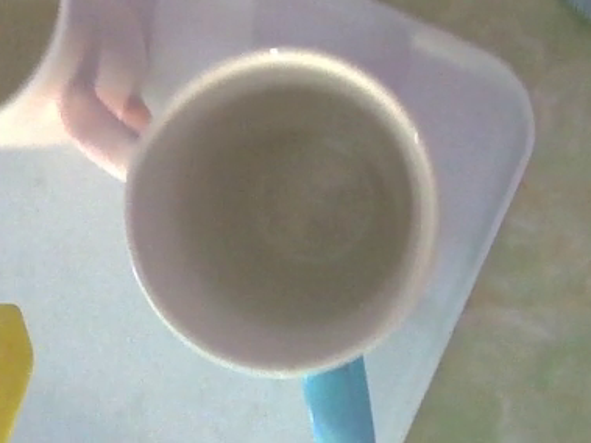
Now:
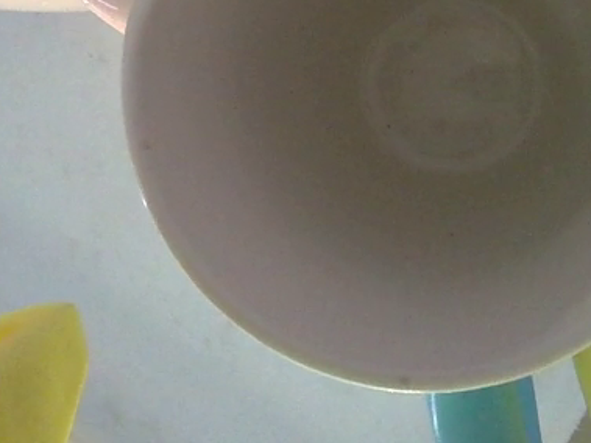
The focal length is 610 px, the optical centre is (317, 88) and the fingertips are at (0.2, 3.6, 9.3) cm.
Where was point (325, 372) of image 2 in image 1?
[243, 368]
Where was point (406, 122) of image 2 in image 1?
[282, 227]
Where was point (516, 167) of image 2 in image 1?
[357, 257]
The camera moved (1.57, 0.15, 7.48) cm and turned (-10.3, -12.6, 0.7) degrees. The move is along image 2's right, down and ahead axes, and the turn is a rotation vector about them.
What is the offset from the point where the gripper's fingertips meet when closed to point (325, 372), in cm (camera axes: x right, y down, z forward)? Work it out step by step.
Match in image 1: (243, 368)
Lens distortion: small
With the camera's turn undone = (243, 368) rotated by (10.3, 12.6, -0.7) degrees = (381, 243)
Disparity in y = 243 − 372 = -129 px
Pixels from centre = 243 − 88 = 155 px
Depth = (focal length × move down − pixels from centre × move ahead) ÷ disparity = (610 × 0.15 − 155 × 7.48) ÷ (-129) = (91.5 − 1159.4) ÷ (-129) = -1067.9 ÷ (-129) = 8.3 cm
Right of the camera = (x − centre x) × depth ÷ focal length = (325 − 317) × 8.3 ÷ 610 = 0.1 cm
Down from the camera = (y − centre y) × depth ÷ focal length = (372 − 88) × 8.3 ÷ 610 = 3.9 cm
From the fingertips = (right, down, depth) − fingertips = (0.1, 3.9, 8.3) − (0.2, 3.6, 9.3) = (-0.1, 0.3, -1.0) cm
Is that point where the fingertips would close? yes
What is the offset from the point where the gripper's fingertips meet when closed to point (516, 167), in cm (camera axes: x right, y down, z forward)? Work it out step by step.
Match in image 1: (357, 257)
Lens distortion: small
With the camera's turn undone = (357, 257) rotated by (10.3, 12.6, -0.7) degrees = (494, 146)
Disparity in x = 494 − 516 = -22 px
Pixels from centre = 494 − 317 = 177 px
Depth = (focal length × move right − pixels from centre × move ahead) ÷ disparity = (610 × 1.57 − 177 × 7.48) ÷ (-22) = (957.7 − 1323.96) ÷ (-22) = -366.26 ÷ (-22) = 16.6 cm
Right of the camera = (x − centre x) × depth ÷ focal length = (516 − 317) × 16.6 ÷ 610 = 5.4 cm
Down from the camera = (y − centre y) × depth ÷ focal length = (167 − 88) × 16.6 ÷ 610 = 2.1 cm
From the fingertips = (right, down, depth) − fingertips = (5.4, 2.1, 16.6) − (0.2, 3.6, 9.3) = (5.2, -1.5, 7.3) cm
Is that point where the fingertips would close? no
